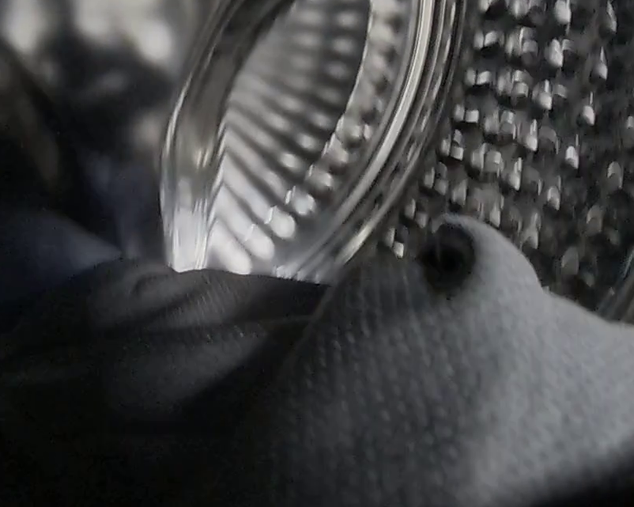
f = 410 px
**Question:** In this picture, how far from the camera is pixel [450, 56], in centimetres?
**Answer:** Estimated at 29.9 cm.

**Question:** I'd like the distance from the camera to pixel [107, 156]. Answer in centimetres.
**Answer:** About 16.3 cm.

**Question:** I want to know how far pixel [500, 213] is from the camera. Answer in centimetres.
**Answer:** 29.0 cm from the camera.

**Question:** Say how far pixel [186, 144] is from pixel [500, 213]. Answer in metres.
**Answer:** Roughly 0.217 m.

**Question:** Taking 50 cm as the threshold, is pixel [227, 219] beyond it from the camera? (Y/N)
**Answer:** N

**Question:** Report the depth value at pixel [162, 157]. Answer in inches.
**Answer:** It's about 7.0 in away.

